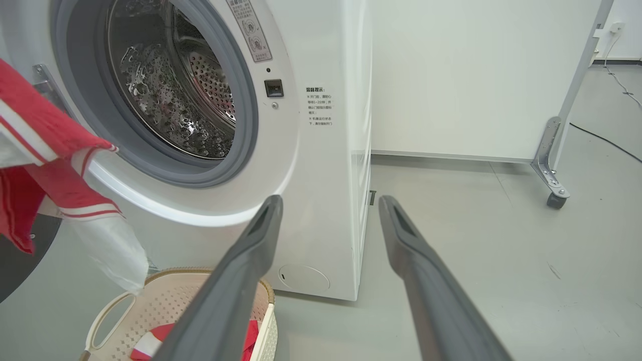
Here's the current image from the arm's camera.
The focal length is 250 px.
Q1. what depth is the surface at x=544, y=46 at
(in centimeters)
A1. It's 61.6 cm away.

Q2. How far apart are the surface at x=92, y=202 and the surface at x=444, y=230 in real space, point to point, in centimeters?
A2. ~73.6 cm

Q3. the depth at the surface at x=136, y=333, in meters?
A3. Maybe 0.430 m.

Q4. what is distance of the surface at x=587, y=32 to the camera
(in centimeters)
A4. The camera is 57.2 cm from the surface at x=587, y=32.

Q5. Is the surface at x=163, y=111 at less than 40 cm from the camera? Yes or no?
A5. no

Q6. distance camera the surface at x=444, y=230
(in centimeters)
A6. Looks like 68.4 cm.

